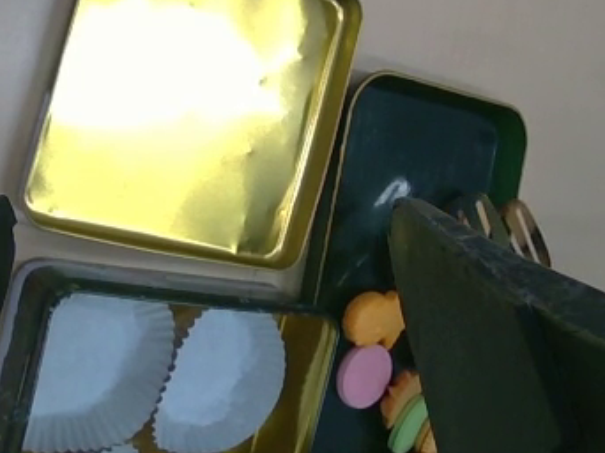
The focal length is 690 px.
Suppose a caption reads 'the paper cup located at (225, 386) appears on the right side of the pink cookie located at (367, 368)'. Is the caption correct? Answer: no
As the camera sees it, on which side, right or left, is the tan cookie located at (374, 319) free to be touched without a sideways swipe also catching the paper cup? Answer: right
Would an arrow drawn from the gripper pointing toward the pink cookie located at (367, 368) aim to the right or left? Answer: right
